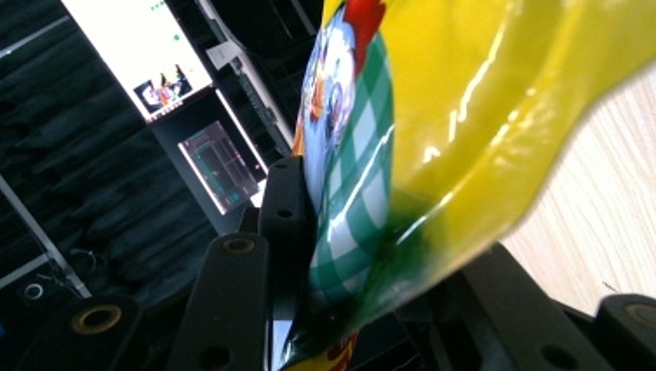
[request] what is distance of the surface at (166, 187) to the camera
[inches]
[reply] Roughly 88 inches.
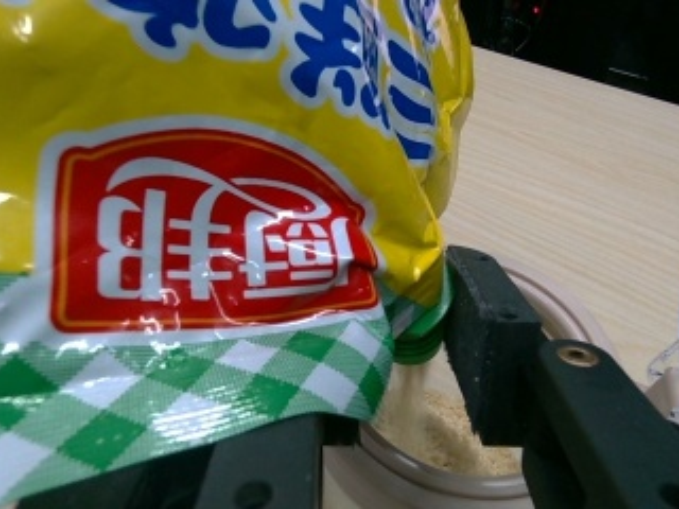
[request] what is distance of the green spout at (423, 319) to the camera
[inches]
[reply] Roughly 4 inches.
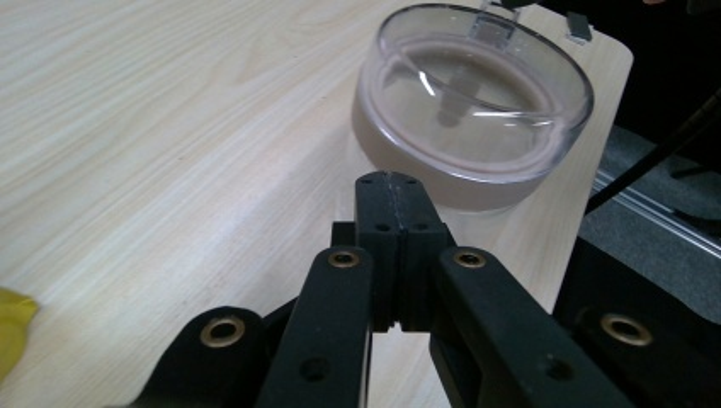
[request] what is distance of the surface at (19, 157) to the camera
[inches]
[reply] Roughly 8 inches.
